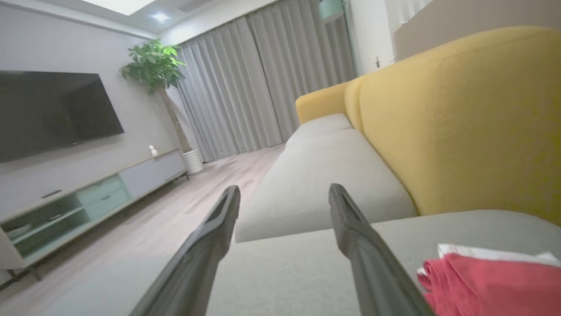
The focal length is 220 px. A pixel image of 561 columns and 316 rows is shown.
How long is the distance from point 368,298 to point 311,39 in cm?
396.1

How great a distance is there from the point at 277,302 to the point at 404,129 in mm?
561

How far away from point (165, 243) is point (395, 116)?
1565mm

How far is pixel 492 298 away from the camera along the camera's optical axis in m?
0.191

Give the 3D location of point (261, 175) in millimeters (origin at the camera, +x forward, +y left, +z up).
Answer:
(2410, 214, -198)

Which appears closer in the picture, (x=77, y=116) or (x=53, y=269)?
(x=53, y=269)

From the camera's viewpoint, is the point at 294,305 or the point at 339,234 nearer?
the point at 339,234

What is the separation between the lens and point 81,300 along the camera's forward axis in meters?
0.467

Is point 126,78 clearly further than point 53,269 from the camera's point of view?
Yes

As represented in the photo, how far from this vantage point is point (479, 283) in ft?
0.681

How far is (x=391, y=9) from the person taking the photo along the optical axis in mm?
1524

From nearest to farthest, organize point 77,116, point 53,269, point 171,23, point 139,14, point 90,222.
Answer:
point 53,269
point 90,222
point 77,116
point 139,14
point 171,23

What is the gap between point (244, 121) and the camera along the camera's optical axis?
13.345 ft

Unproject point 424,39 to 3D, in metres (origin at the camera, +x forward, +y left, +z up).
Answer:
(1.105, -0.710, 0.585)

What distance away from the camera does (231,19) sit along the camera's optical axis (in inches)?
140.58

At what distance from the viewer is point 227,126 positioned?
4149 mm

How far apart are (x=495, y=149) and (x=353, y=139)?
2.655 feet

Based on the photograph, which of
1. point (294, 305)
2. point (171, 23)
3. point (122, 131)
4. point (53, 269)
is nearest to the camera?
point (294, 305)

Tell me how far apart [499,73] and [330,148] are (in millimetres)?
778

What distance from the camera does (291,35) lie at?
3.558 m

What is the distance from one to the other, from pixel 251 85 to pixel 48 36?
2.509 metres

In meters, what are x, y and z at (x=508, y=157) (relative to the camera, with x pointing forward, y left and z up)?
(0.439, -0.473, 0.002)

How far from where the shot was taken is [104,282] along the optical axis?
51.8cm
